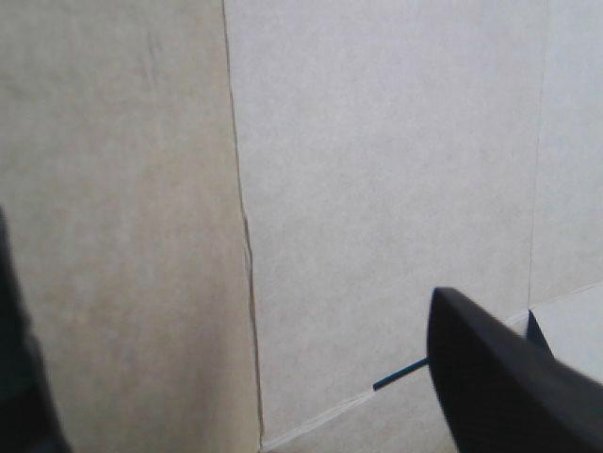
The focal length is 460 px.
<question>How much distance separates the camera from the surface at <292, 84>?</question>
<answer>~0.167m</answer>
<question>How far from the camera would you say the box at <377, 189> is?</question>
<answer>~0.198m</answer>
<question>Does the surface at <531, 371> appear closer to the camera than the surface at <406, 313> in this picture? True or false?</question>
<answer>true</answer>
